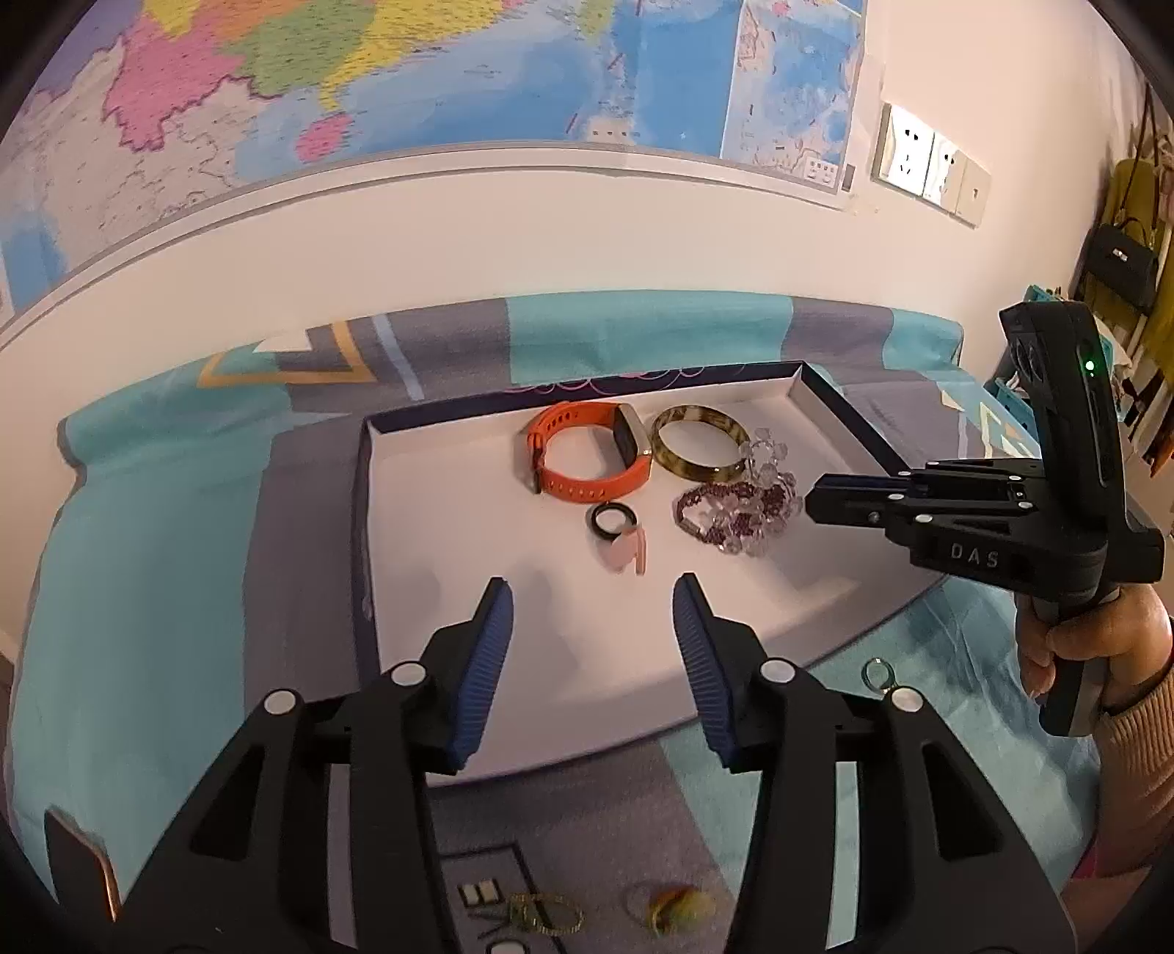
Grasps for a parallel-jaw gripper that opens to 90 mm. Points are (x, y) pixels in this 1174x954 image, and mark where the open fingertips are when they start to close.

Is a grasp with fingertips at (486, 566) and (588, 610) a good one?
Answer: No

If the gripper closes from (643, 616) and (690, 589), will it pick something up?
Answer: No

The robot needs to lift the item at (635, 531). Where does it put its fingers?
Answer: [[588, 540], [668, 564]]

